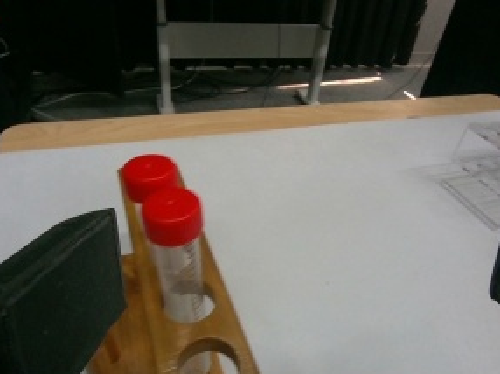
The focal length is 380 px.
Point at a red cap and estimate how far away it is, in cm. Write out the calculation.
Pixel: (172, 207)
Edges: (172, 187), (172, 245)
Size in pixels = 245 − 187 = 58 px
Real size ≈ 2.1 cm
Distance = focal length × real size ÷ size in pixels = 380 × 2.1 ÷ 58 = 13.8 cm
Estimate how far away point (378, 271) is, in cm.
30.1
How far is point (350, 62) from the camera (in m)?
2.473
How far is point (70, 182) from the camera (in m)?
0.339
